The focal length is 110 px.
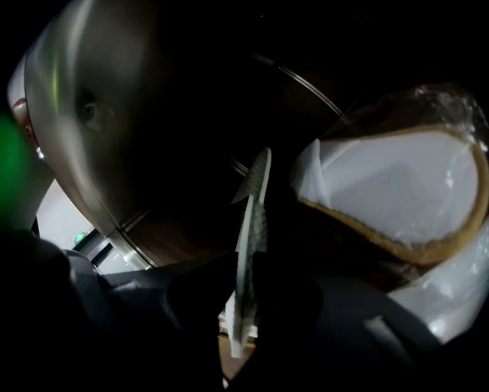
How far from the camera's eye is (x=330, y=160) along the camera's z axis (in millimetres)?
109

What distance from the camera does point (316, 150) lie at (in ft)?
0.41

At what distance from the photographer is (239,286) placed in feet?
0.29
